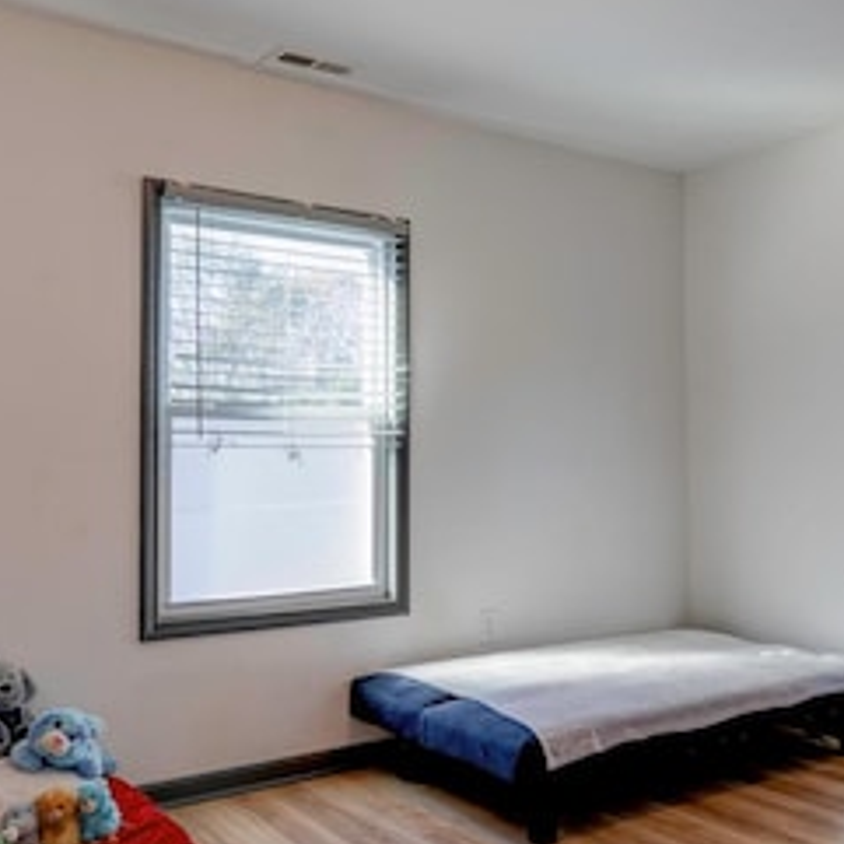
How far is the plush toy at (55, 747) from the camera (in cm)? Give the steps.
Opposite edges: (10, 749), (114, 764)
Actual size ≈ 27.9 cm
Apparent size = √((114 - 10)² + (764 - 749)²) = 105 px
Focal length ≈ 1050 px
Depth = focal length · actual size / apparent size = 1050 · 27.9 / 105 = 279.0 cm
